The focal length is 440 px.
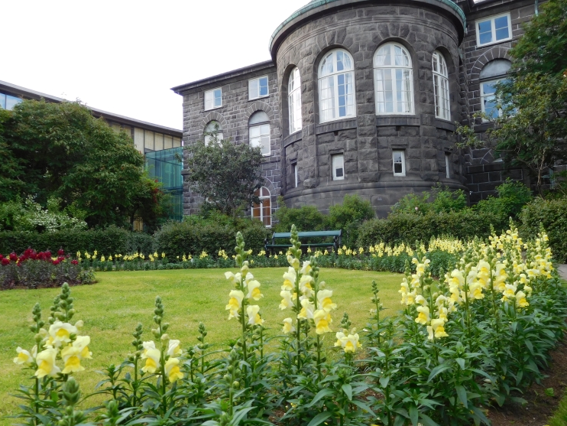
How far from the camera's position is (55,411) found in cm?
199

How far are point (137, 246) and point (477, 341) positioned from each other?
51.6ft

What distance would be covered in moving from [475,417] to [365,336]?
3.06 feet

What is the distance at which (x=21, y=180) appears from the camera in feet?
65.9

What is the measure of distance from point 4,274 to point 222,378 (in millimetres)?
9043

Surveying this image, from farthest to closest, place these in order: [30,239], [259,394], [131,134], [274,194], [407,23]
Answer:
[131,134]
[274,194]
[407,23]
[30,239]
[259,394]

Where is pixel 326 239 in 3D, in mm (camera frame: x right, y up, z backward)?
(1597, -960, -16343)

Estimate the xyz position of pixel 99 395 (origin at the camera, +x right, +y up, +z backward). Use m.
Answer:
(-1.44, -1.43, -3.47)

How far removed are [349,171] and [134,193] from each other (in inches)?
443

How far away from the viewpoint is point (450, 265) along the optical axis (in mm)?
3711

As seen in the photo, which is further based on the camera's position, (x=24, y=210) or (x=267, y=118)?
(x=267, y=118)

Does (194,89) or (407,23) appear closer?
(407,23)

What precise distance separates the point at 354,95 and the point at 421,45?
3440 mm

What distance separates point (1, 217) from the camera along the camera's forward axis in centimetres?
1772

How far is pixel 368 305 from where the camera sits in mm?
6188

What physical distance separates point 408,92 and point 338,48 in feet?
11.5

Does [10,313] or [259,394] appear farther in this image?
[10,313]

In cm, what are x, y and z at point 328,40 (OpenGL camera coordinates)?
(187, 724, -1850)

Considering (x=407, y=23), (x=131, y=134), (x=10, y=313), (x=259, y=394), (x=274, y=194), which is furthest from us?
(x=131, y=134)

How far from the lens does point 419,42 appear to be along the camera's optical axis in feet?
59.4

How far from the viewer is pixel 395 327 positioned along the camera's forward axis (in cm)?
361

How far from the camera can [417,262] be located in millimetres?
3653

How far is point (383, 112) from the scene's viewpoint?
18.0m
